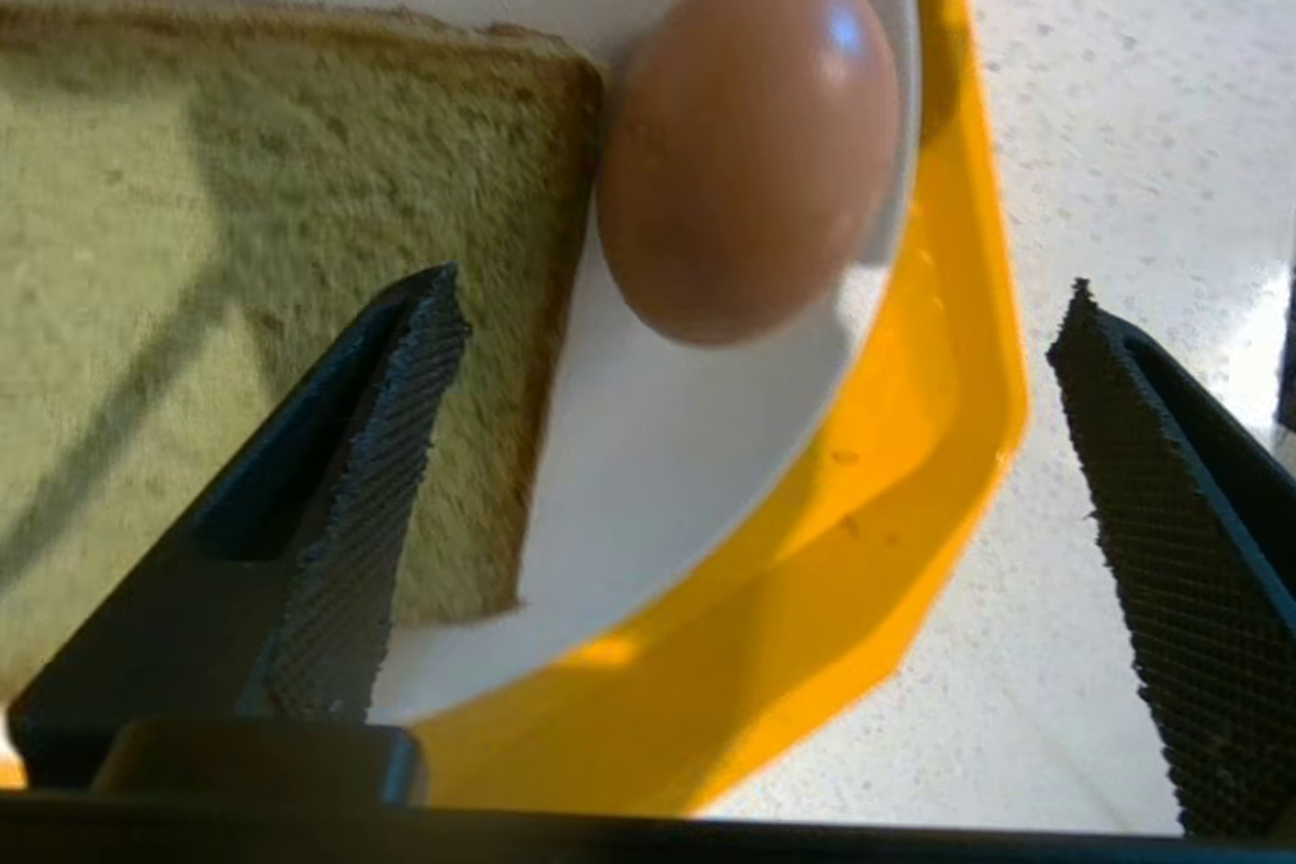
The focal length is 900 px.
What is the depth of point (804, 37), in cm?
11.8
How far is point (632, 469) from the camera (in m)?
0.185
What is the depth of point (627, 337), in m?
0.168
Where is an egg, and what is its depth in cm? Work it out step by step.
Location: (748, 143)
Edge pixels: (606, 134), (895, 167)
Size in pixels = sqrt((895 - 606)^2 + (167 - 134)^2) = 291 px
Actual size: about 4.2 cm
Depth = focal length * actual size / size in pixels = 900 * 4.2 / 291 = 13.0 cm
